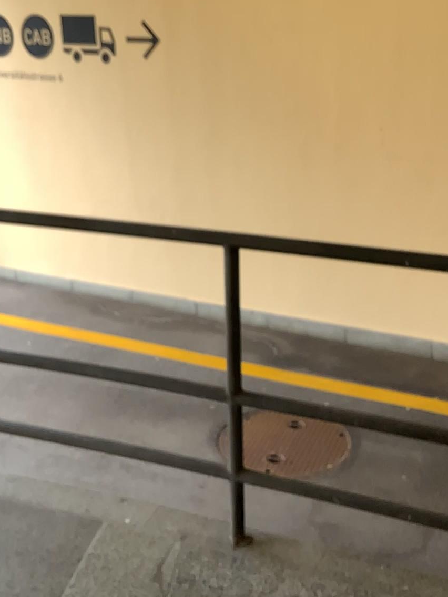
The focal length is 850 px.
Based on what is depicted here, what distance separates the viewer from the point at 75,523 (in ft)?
8.43

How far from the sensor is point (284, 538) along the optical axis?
8.53 ft

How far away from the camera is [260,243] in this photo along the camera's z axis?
2.17m

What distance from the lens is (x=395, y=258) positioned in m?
1.96

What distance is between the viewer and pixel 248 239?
2.14 m

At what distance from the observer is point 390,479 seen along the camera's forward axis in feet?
14.1

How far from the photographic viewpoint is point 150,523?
2.58 m
